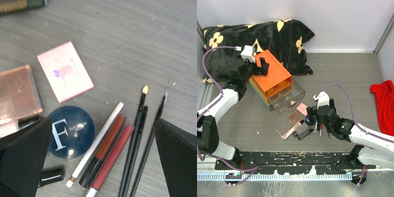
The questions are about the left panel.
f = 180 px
Input: Tell me the along-axis distance from the gripper's tips to the white pencil at <95, 143>.
Output: ~2.4 cm
Input: So is the black tube at <50, 175> left of the fingers, or right of them?
Output: Left
Input: hmm, the pale pink square compact at <65, 70>... left of my hand or right?
Output: Left
Input: Determine whether the coppery pink compact at <10, 94> is positioned to the right of the gripper in the frame.
Output: No
Input: Along the gripper's forward direction, how far do the fingertips have left to the pale pink square compact at <65, 70>?
Output: ~10.4 cm
